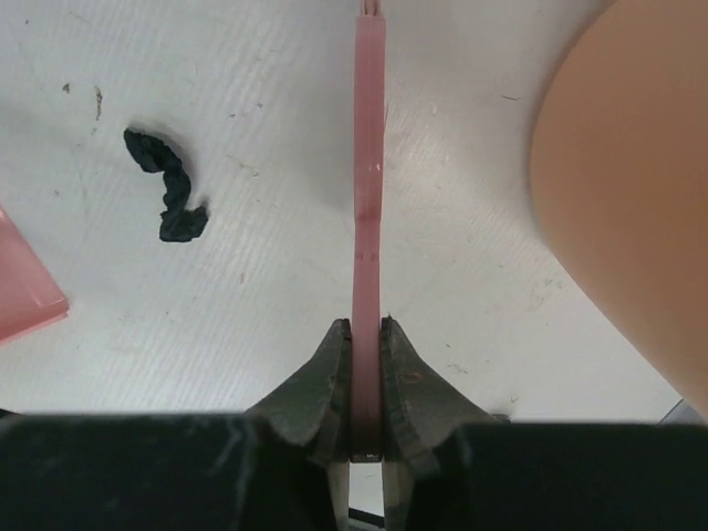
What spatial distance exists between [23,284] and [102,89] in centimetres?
13.5

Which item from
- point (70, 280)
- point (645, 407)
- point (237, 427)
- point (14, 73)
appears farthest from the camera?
point (645, 407)

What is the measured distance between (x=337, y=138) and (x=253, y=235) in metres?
0.08

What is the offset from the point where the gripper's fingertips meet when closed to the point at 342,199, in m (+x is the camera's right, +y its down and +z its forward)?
(-0.011, -0.059, 0.147)

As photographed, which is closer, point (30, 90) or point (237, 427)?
point (237, 427)

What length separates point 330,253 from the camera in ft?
1.02

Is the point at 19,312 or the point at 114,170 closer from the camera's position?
the point at 114,170

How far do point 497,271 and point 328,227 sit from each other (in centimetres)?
12.1

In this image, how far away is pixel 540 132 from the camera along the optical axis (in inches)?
10.77

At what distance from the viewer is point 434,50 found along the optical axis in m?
0.26

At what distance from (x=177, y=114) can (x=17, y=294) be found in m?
0.16

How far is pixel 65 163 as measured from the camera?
274 millimetres

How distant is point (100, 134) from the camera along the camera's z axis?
26.9 centimetres

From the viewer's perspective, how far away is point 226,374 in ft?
1.13

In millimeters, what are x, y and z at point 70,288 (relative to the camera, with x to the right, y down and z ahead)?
(-179, 14, 305)

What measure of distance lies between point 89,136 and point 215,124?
69mm

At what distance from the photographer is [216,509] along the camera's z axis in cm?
3.0

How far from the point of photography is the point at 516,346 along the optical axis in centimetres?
35.6

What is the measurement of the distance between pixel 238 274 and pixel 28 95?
14.7 centimetres

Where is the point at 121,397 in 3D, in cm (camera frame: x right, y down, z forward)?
(-16.6, 9.5, 34.5)

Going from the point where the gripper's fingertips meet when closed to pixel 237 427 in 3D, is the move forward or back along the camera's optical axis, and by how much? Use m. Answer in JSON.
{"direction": "back", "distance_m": 0.116}

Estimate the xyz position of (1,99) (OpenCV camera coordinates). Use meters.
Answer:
(-0.186, -0.088, 0.257)

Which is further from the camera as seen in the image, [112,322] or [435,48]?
[112,322]

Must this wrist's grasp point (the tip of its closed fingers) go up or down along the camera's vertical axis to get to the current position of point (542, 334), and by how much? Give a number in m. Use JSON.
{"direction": "down", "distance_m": 0.033}

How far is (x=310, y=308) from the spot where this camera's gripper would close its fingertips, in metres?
0.18

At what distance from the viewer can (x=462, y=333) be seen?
1.136ft

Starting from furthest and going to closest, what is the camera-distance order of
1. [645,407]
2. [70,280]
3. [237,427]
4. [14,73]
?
1. [645,407]
2. [70,280]
3. [14,73]
4. [237,427]
